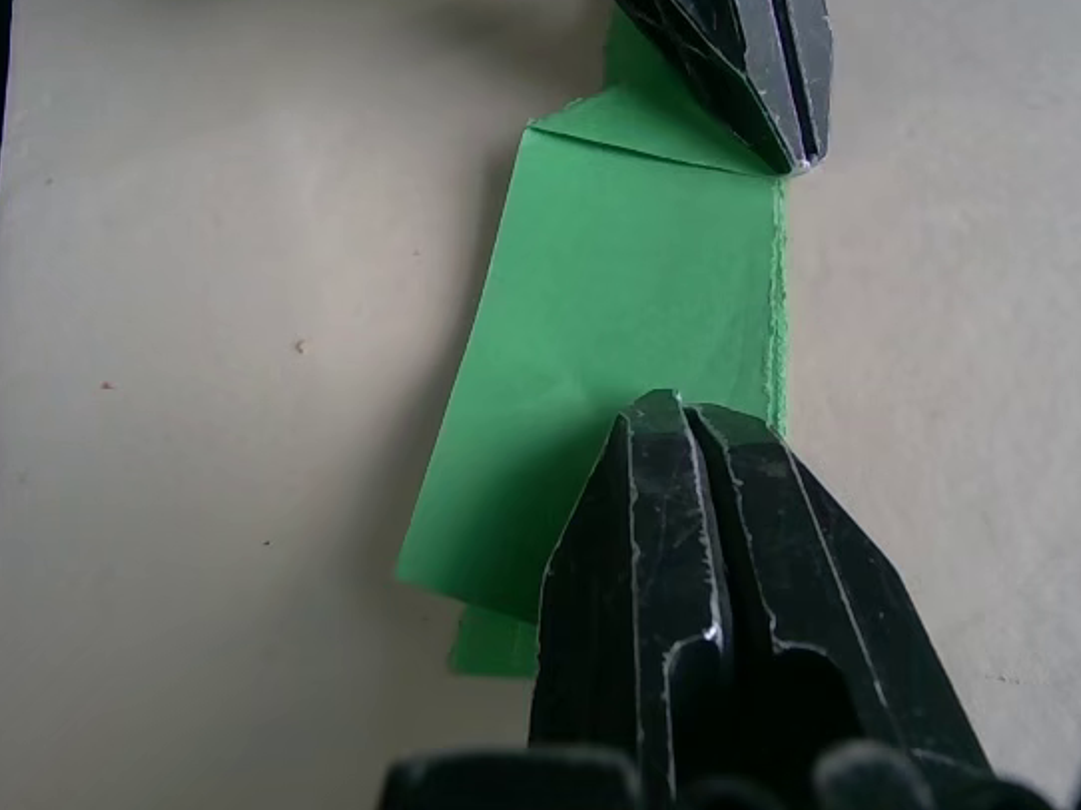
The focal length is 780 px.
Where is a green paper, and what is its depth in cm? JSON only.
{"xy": [637, 274], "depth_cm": 11.8}
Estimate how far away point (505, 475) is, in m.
0.101
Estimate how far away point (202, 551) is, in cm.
10.5
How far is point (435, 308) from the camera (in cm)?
12.1
